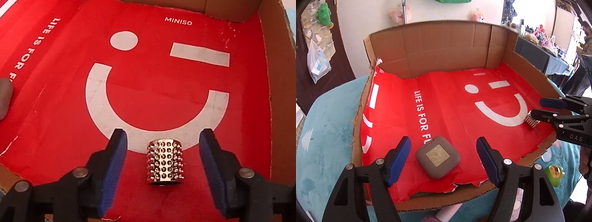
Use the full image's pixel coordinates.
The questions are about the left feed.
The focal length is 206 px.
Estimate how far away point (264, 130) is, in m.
0.143
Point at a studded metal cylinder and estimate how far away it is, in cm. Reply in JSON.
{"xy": [166, 162], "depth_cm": 12.8}
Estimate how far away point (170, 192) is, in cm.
13.6
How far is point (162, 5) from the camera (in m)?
0.271
